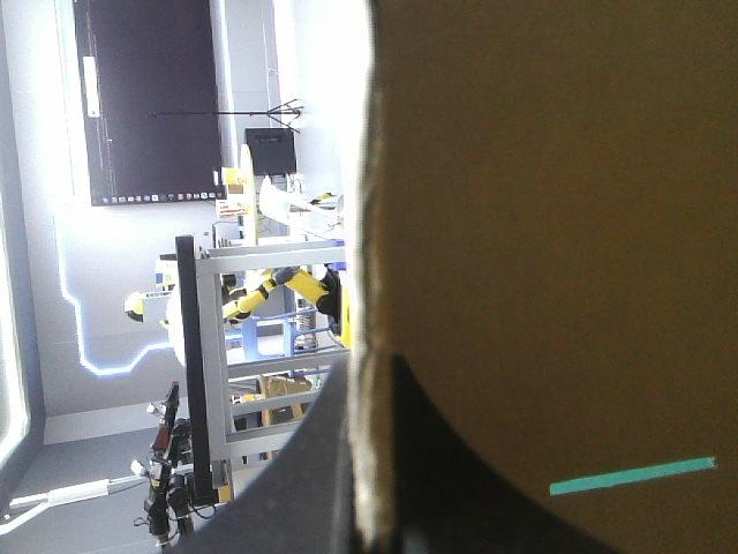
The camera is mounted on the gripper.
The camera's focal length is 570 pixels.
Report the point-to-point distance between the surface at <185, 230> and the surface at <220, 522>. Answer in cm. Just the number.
545

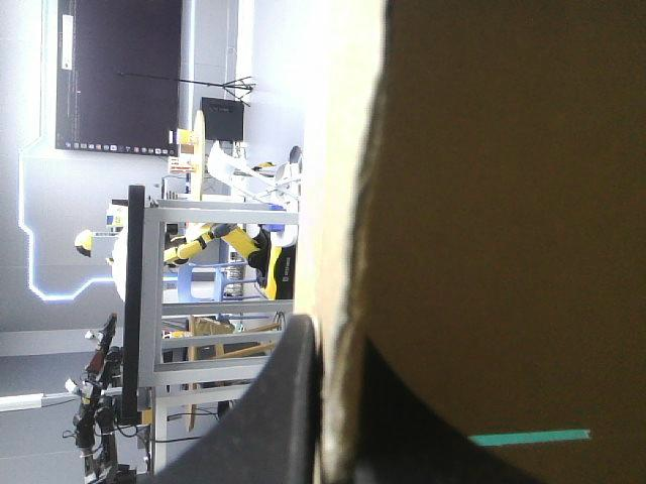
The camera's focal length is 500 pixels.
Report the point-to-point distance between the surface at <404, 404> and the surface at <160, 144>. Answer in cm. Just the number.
546

